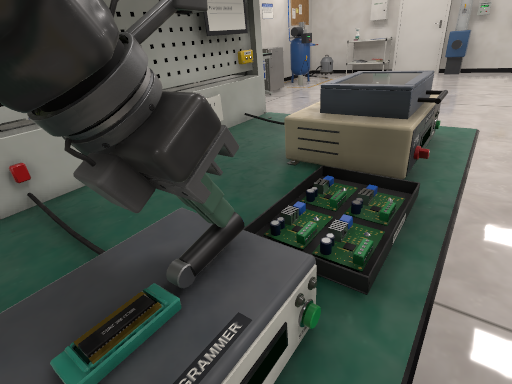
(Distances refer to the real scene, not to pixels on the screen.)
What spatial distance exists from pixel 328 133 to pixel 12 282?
0.611m

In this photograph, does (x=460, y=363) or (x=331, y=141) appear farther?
(x=460, y=363)

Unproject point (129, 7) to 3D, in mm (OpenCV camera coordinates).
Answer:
(-314, -458, 746)

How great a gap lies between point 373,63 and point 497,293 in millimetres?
7138

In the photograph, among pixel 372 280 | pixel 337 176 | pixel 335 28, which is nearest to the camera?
pixel 372 280

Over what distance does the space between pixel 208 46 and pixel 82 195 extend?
0.614 meters

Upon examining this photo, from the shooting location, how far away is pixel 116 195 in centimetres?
17.7

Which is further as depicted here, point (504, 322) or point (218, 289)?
point (504, 322)

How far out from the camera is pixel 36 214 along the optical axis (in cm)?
60.5

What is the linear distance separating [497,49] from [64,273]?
837.8cm

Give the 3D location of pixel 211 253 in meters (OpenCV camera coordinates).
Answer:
(-0.040, 0.055, 0.268)

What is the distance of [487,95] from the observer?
4.573 meters

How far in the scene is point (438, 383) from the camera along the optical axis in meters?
0.992

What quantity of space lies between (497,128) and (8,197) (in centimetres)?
407.4

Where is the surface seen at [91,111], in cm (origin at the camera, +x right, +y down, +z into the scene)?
(-7.9, -3.8, 14.3)

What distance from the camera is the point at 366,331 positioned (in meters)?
0.313

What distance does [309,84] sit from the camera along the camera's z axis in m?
6.947

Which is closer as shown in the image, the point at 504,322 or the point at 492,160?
the point at 504,322

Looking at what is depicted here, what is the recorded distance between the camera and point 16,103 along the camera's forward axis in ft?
0.447

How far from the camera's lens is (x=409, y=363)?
28.3 cm

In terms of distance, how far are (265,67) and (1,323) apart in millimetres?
6439

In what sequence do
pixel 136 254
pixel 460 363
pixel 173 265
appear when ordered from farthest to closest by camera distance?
pixel 460 363, pixel 136 254, pixel 173 265

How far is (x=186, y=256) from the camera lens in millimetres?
258
